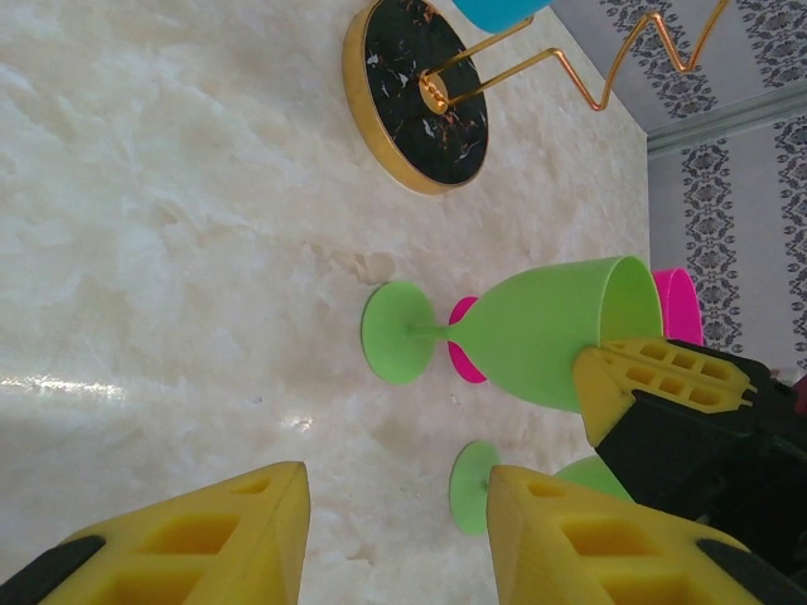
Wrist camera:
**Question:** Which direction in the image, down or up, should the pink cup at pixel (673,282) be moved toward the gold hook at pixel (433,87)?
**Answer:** up

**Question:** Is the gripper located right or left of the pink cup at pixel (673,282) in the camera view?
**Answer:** left

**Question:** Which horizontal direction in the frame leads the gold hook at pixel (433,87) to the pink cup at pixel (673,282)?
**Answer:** right

